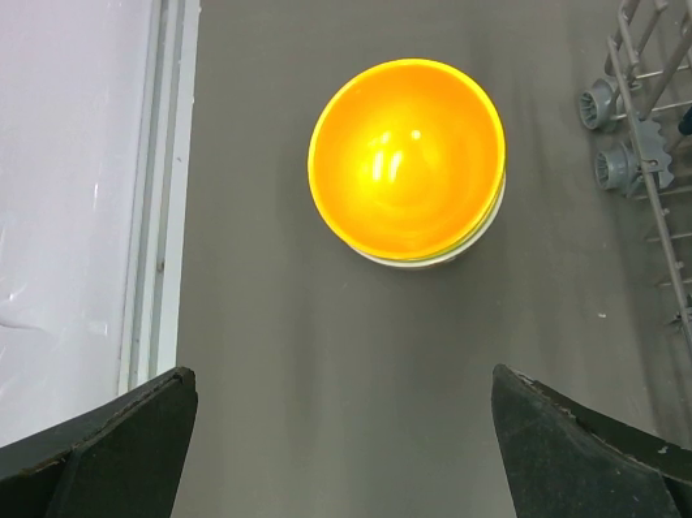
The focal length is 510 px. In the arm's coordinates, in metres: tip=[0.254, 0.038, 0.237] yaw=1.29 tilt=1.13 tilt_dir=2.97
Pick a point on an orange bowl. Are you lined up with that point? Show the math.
Orange bowl: at (407, 142)
Spot straight below the gripper: (413, 416)
Error right in the picture ≈ 0.009 m
Error up in the picture ≈ 0.160 m
Picture right, in the arm's axes = (cos(yaw), sin(yaw)) = (cos(1.29), sin(1.29)) = (0.277, 0.961)
Picture up, in the arm's axes = (-sin(yaw), cos(yaw)) = (-0.961, 0.277)
Move = error right × picture right + error up × picture up = 0.009 × (0.277, 0.961) + 0.160 × (-0.961, 0.277) = (-0.151, 0.053) m
New position = tip + move = (0.254, 0.038) + (-0.151, 0.053) = (0.103, 0.091) m
Distance to move = √((-0.151)² + 0.053²) = 0.160 m
Lined up (within 0.02 m)? 0.160 ≥ 0.02, so no
